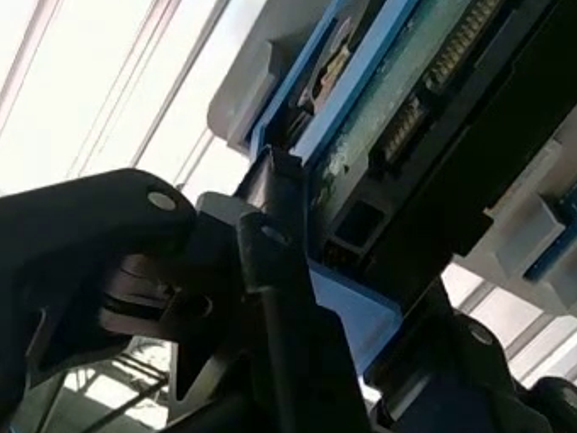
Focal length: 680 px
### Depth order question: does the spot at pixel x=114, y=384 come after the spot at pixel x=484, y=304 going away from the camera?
yes

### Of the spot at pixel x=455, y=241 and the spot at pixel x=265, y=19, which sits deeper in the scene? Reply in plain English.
the spot at pixel x=265, y=19

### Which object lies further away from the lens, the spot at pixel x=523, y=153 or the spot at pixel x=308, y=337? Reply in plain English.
It's the spot at pixel x=523, y=153.

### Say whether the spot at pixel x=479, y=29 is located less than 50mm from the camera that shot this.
no

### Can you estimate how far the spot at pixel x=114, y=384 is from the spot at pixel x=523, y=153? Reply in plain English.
I'd say 1371mm.

